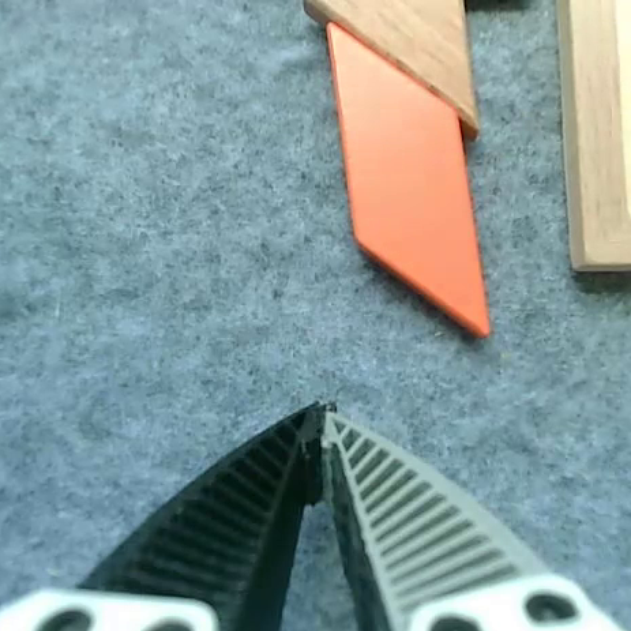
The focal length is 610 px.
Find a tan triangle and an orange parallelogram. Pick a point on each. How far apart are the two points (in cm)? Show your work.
Tan triangle: pixel (420, 34), depth ≈ 13.1 cm
Orange parallelogram: pixel (408, 187), depth ≈ 12.8 cm
Gap in the image plane ≈ 3.3 cm
Depth gap = 13.1 − 12.8 = 0.3 cm
Straight-line distance = √(gap in the image plane² + depth gap²) = √(3.3² + 0.3²) = 3.3 cm
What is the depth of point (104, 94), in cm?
13.9
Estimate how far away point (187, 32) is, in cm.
14.0
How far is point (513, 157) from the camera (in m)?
0.138
